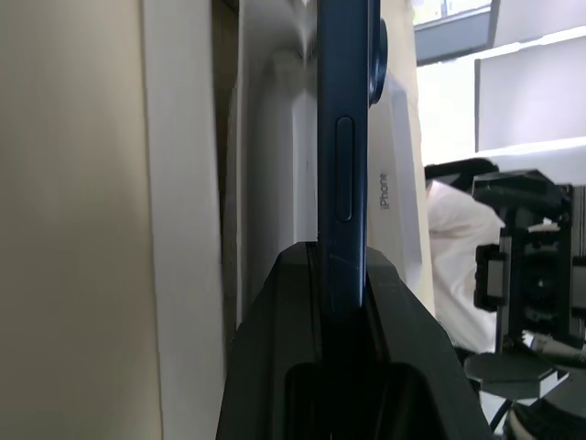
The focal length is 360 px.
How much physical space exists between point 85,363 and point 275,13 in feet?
0.36

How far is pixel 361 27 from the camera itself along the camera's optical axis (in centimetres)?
6.5

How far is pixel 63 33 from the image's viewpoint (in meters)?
0.08

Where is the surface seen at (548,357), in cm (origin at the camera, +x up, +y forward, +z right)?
(-6.6, 17.5, 12.7)

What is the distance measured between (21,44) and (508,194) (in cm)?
19.4

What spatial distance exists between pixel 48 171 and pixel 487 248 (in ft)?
0.68

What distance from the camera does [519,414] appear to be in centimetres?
29.9

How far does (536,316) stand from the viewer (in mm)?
181

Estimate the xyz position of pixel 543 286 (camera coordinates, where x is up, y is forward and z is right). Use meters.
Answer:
(-0.032, 0.180, 0.127)

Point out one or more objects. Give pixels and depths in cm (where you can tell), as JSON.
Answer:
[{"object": "phone", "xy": [343, 156], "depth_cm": 6.5}, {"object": "box", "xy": [276, 165]}]

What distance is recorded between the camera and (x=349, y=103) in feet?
0.21

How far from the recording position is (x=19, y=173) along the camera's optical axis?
7.2 centimetres

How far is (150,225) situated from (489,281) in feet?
0.59

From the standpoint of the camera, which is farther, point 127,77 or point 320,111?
point 127,77

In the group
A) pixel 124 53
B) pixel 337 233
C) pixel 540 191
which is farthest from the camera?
pixel 540 191

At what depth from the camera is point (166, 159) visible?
0.330 ft

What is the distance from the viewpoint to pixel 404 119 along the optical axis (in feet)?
1.09

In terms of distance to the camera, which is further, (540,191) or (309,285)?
(540,191)
